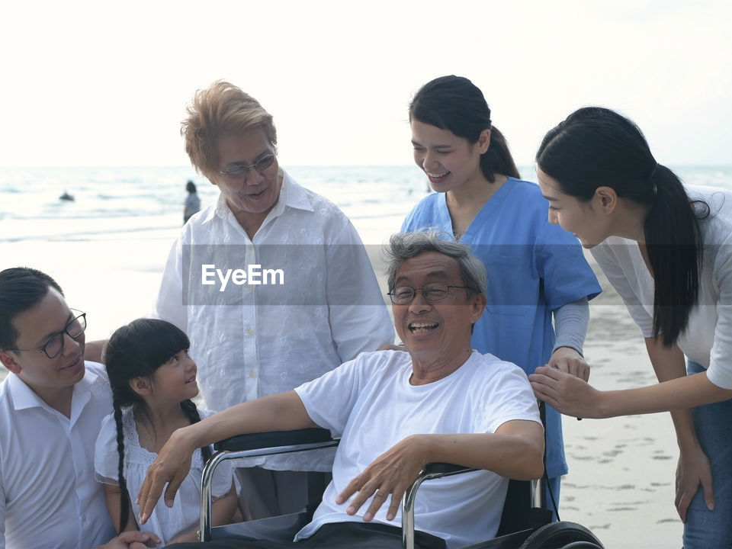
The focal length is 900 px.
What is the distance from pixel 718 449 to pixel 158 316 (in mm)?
1514

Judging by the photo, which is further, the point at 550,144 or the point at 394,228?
the point at 394,228

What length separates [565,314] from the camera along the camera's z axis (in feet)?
7.45

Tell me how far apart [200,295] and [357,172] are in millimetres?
45248

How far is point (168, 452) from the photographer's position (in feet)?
6.80

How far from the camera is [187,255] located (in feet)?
8.26

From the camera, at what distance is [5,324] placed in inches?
82.1

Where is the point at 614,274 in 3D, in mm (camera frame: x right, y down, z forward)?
(595, -1, 2193)

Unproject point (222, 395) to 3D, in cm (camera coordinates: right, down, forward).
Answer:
(-39, 33, 245)

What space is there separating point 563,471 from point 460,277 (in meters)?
0.58

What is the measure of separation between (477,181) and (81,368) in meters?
1.11

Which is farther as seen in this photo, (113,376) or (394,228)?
(394,228)

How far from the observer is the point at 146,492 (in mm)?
2046

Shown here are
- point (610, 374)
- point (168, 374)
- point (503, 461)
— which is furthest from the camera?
point (610, 374)

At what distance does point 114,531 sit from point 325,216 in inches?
38.5

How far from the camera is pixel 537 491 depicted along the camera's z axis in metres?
2.09

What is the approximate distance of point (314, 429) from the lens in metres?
2.25

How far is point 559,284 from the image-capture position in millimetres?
2274

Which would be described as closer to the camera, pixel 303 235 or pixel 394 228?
pixel 303 235

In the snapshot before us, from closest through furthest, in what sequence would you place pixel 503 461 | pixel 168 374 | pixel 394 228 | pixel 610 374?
pixel 503 461 < pixel 168 374 < pixel 610 374 < pixel 394 228

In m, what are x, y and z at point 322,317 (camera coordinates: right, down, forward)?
(-0.12, 0.12, 2.45)

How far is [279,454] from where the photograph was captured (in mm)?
2366

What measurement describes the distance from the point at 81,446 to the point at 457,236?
110 cm
